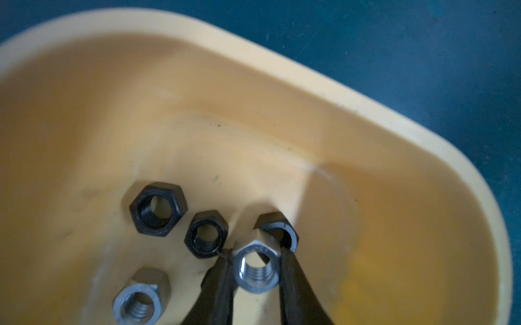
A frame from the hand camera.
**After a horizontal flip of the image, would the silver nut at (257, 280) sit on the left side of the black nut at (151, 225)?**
yes

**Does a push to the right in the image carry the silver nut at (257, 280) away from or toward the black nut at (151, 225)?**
away from

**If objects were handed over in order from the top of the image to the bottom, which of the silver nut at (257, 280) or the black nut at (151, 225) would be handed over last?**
the silver nut

